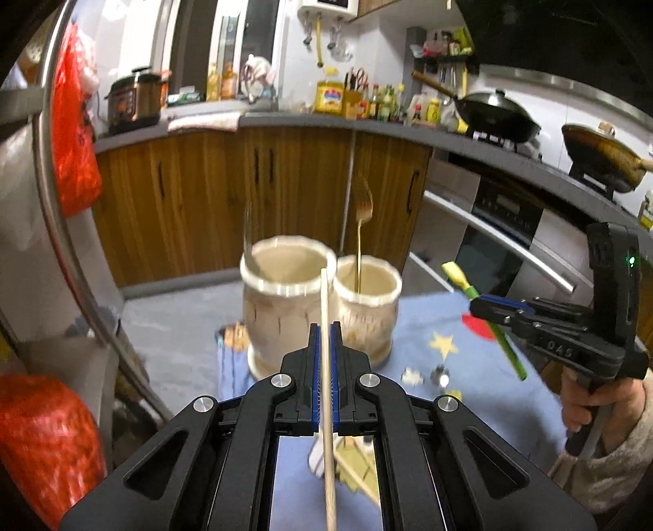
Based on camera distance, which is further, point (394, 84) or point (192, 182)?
point (394, 84)

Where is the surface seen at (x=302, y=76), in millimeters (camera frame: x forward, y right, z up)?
(1203, -152, 1180)

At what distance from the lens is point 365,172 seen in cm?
100.7

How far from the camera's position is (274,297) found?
0.622 ft

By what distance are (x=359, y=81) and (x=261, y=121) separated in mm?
789

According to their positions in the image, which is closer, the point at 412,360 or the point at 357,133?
the point at 412,360

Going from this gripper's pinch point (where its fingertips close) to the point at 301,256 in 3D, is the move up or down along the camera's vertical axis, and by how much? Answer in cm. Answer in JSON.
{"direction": "up", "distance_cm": 4.8}

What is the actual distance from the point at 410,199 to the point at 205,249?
0.888 metres

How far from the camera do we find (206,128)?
763mm

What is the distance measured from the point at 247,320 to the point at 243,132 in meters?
0.891

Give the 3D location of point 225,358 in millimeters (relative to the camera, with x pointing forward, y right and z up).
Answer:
(286, -129, -112)

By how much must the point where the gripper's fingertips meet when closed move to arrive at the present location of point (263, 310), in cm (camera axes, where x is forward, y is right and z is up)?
(6.8, -5.1, 0.2)

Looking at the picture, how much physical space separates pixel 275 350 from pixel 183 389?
0.753 m

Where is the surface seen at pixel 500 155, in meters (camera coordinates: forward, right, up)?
(0.424, 0.391, 0.258)

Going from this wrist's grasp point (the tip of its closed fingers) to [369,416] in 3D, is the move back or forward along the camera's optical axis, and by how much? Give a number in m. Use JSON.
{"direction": "back", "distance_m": 0.066}

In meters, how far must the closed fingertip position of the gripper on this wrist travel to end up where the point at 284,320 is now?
0.077

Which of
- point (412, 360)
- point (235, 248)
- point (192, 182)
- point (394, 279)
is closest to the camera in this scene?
point (394, 279)

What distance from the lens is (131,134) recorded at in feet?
2.048

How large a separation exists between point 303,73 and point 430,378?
5.397 ft

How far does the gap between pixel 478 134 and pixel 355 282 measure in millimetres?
879

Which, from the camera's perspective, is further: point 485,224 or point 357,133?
point 357,133

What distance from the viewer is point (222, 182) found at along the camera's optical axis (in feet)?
3.015

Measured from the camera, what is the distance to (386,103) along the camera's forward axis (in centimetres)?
117.7

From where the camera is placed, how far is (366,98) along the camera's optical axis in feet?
3.809

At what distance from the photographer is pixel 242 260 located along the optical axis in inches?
8.33

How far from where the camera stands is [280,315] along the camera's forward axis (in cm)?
19.8

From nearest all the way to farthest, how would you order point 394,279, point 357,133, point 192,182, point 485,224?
point 394,279, point 485,224, point 192,182, point 357,133
